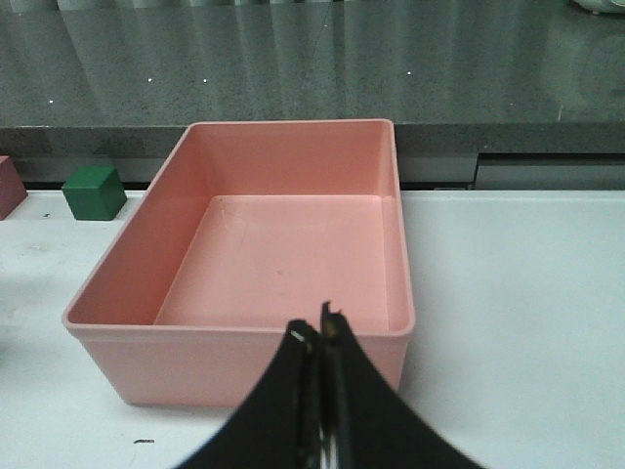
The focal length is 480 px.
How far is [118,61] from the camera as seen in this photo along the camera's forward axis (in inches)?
31.57

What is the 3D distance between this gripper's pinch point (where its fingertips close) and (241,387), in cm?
26.3

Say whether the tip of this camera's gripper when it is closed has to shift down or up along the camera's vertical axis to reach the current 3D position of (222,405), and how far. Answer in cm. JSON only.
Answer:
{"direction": "down", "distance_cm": 11.1}

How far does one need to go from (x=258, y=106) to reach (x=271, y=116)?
0.036 meters

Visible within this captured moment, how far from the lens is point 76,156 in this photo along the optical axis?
63.2cm

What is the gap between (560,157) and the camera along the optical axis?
1.895ft

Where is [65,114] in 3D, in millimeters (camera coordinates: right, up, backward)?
(-318, 142, -634)

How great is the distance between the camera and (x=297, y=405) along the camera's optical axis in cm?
7.7

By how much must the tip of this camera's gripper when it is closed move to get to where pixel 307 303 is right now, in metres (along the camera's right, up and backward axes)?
(-0.005, -0.045, -0.347)

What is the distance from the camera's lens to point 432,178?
2.014 ft

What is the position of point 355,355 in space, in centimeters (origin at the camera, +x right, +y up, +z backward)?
(0.9, -2.6, -9.3)

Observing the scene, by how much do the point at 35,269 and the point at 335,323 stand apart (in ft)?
1.734

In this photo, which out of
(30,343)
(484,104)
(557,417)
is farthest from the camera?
(484,104)

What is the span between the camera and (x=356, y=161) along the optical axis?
22.64 inches

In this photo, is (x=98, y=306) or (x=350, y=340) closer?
(x=350, y=340)

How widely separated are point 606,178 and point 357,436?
632mm

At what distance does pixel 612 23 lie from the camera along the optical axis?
81.6 cm

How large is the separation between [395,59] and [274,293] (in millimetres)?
446

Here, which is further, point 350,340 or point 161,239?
point 161,239

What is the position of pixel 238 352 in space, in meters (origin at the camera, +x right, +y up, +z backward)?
(-0.048, -0.088, -0.328)

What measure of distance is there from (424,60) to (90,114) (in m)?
0.479

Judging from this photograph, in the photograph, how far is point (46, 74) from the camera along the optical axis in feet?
2.503

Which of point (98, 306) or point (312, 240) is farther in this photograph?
point (312, 240)

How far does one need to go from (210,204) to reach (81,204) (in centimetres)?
15.3

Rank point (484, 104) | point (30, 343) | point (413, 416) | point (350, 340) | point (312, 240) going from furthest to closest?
point (484, 104), point (312, 240), point (30, 343), point (350, 340), point (413, 416)

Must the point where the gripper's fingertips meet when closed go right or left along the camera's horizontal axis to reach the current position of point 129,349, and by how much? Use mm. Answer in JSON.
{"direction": "left", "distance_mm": 128}

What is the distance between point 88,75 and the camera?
74.8 cm
